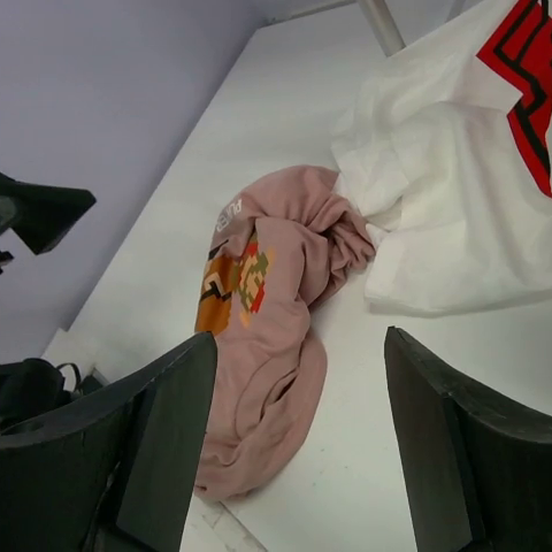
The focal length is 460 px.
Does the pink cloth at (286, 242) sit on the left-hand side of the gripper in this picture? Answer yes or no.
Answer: yes
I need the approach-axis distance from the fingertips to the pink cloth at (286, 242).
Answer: approximately 8.8 inches
